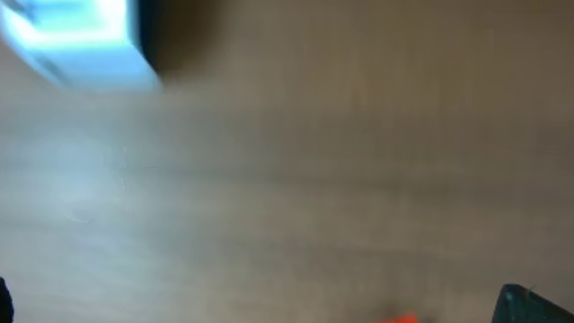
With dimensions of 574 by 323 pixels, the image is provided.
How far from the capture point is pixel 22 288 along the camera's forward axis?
13.71 inches

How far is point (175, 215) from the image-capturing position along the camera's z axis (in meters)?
0.336

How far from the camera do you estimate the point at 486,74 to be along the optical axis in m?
0.315

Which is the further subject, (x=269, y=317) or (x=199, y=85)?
(x=199, y=85)

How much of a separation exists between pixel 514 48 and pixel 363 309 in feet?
0.603

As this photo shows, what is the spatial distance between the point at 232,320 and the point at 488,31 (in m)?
0.242

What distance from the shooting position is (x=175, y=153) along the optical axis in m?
0.344

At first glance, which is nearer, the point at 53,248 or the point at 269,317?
the point at 269,317

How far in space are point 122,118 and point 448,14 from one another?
23.5cm

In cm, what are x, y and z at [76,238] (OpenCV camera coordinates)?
(-14.9, 5.4, 34.7)

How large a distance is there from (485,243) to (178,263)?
7.41 inches

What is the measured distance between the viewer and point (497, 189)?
303mm

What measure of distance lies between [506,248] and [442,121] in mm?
81

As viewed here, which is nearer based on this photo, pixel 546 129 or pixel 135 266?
pixel 546 129

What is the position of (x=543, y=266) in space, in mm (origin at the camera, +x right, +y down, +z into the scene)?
(141, 57, 291)

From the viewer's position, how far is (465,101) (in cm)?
31.5

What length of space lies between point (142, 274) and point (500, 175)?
23.3 centimetres

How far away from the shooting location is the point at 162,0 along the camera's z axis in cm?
36.6

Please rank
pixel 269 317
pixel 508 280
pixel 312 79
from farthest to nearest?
1. pixel 312 79
2. pixel 269 317
3. pixel 508 280

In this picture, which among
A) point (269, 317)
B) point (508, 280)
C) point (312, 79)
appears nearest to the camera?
point (508, 280)

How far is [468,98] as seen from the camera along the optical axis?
315 mm

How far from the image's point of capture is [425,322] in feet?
0.975

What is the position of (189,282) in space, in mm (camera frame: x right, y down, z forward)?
(-64, 77, 327)
